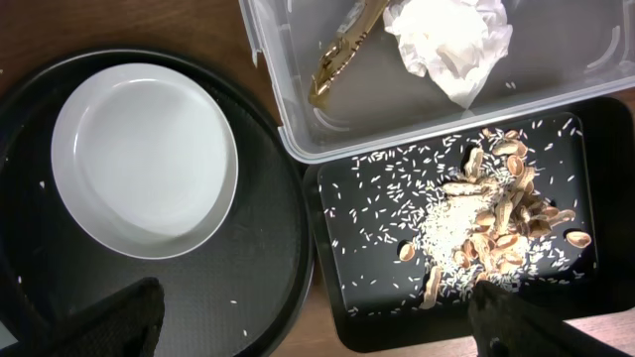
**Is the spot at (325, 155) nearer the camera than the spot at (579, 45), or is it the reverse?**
spot at (325, 155)

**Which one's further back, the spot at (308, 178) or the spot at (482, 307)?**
spot at (308, 178)

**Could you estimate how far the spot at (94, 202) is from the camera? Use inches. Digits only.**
12.9

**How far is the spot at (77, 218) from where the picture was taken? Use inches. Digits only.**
12.5

